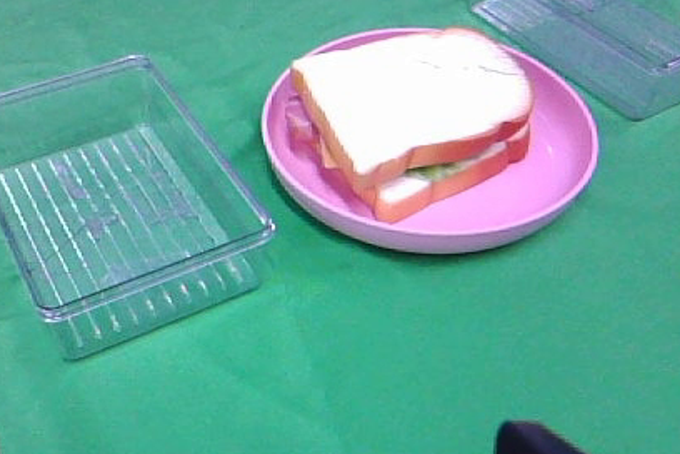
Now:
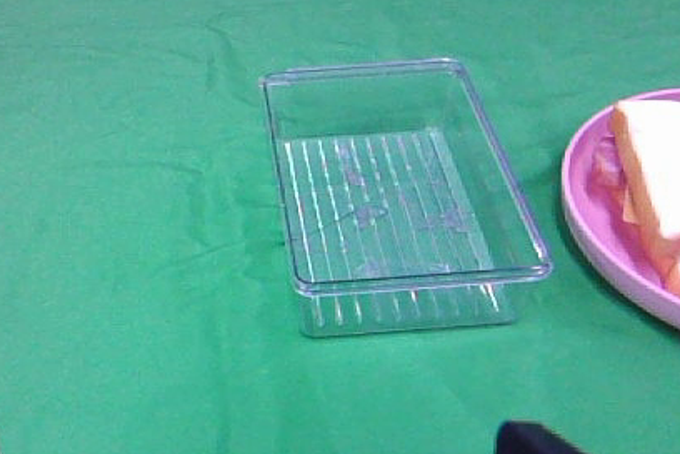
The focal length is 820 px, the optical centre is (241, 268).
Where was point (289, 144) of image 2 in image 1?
[2, 174]
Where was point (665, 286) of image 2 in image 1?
[375, 215]
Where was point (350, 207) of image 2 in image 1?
[81, 221]
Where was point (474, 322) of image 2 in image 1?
[224, 297]
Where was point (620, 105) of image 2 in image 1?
[295, 65]
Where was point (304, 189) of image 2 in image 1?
[29, 216]
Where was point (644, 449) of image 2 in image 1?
[394, 364]
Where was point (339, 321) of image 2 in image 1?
[98, 335]
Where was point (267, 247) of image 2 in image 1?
[6, 284]
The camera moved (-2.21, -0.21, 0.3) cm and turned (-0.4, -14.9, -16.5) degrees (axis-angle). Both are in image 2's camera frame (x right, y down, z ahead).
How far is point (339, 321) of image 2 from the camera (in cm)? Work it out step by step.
Same point in image 1: (98, 335)
Lens distortion: small
Without the rotation = (98, 335) rotated by (0.4, 14.9, 16.5) degrees = (298, 316)
Parallax in x = 298 - 339 = -41 px
Pixels from centre = 298 - 241 = 57 px
Depth = (focal length · move right - pixels from centre · move ahead) / parallax = (820 · (-2.21) - 57 · 0.3) / (-41) = (-1812.2 - 17.1) / (-41) = -1829.3 / (-41) = 44.6 cm
